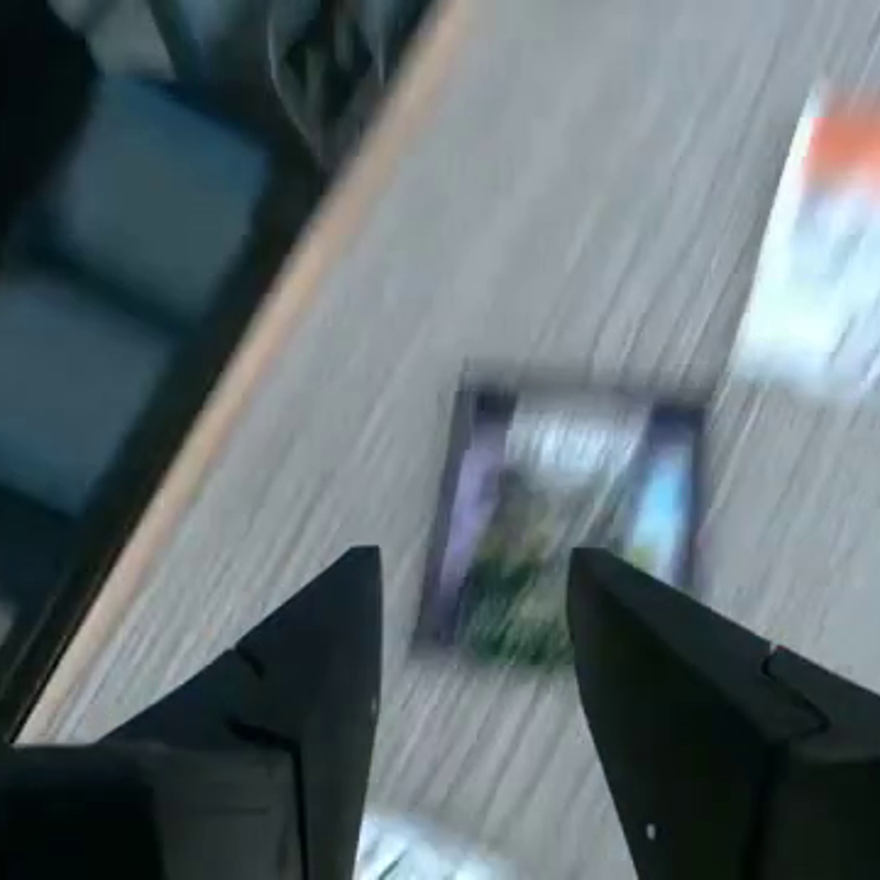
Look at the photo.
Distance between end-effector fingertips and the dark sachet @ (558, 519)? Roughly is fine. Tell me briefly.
Estimated at 4 in.
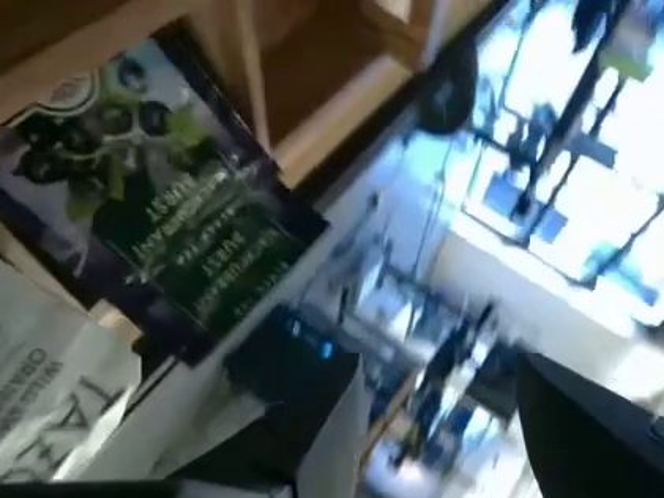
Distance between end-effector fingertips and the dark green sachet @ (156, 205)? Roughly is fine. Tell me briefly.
Estimated at 4 in.
